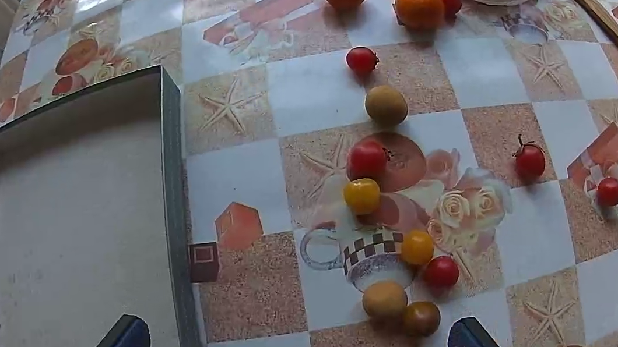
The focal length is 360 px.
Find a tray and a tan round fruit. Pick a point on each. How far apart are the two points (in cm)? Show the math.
Tray: pixel (77, 230), depth ≈ 23.7 cm
Tan round fruit: pixel (385, 105), depth ≈ 21.7 cm
Offset in the image plane ≈ 23.8 cm
Depth offset = 23.7 - 21.7 = 2.0 cm
Total distance = √(offset in the image plane² + depth offset²) = √(23.8² + 2.0²) = 23.9 cm
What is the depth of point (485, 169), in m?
0.22
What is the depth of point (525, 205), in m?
0.21
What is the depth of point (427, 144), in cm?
22.9
